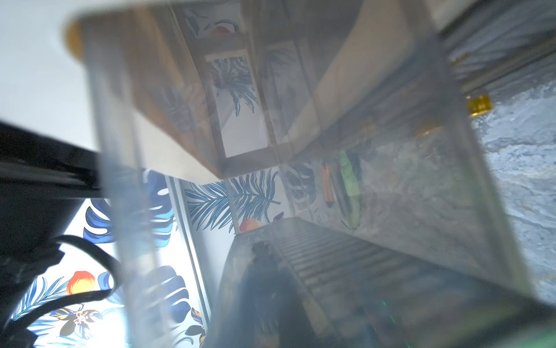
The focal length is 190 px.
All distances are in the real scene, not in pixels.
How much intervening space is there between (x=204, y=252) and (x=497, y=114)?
602mm

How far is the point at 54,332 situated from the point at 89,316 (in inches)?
3.72

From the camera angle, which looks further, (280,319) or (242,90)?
(242,90)

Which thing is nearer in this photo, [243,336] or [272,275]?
[243,336]

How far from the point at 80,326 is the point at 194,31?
809 millimetres

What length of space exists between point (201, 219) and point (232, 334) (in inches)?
20.18

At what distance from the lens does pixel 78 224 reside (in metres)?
0.51

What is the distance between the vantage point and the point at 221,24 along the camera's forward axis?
0.09 meters

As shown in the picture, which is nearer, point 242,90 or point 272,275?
point 272,275

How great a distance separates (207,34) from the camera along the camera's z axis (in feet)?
0.30

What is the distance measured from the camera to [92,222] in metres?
0.52

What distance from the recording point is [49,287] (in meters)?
0.52

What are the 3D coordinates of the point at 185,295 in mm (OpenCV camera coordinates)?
(-241, 333, 557)

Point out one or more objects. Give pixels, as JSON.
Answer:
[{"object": "blurred translucent drawer wall", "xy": [135, 210]}]

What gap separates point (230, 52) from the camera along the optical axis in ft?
0.33

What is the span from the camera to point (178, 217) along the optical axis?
0.54 metres

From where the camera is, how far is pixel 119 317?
21.81 inches

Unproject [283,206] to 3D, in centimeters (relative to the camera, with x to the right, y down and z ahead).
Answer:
(1.0, 2.6, 15.0)
